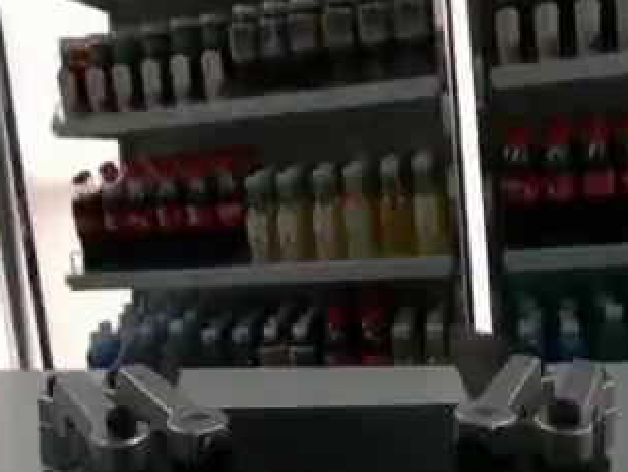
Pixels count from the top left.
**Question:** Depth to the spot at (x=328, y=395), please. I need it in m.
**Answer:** 0.602

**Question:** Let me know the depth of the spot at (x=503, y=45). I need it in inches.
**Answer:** 51.3

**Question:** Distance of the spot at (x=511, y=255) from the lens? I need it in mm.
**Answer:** 1296

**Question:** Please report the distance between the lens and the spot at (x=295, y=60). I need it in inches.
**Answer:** 56.3

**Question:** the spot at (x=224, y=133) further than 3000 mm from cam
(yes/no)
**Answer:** no

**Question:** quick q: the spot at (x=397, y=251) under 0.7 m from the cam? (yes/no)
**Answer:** no

